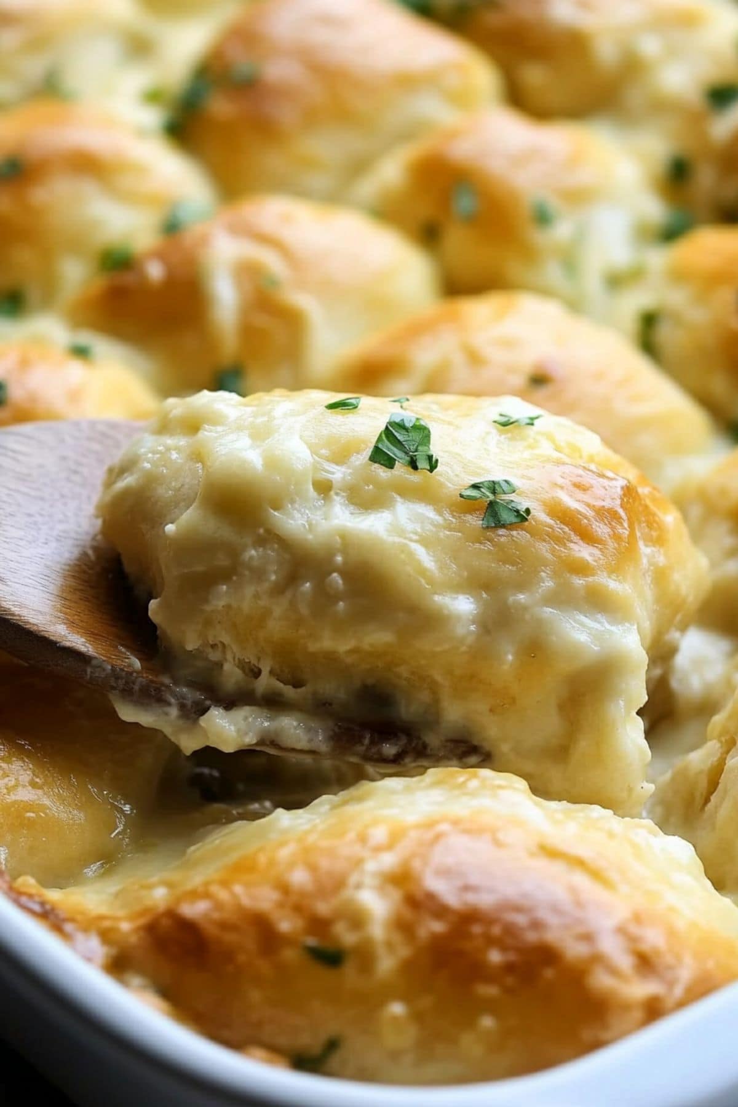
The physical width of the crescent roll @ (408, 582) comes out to 5.3 cm.
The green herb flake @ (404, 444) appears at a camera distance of 29.5 cm.
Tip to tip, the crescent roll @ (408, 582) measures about 8.5 cm.
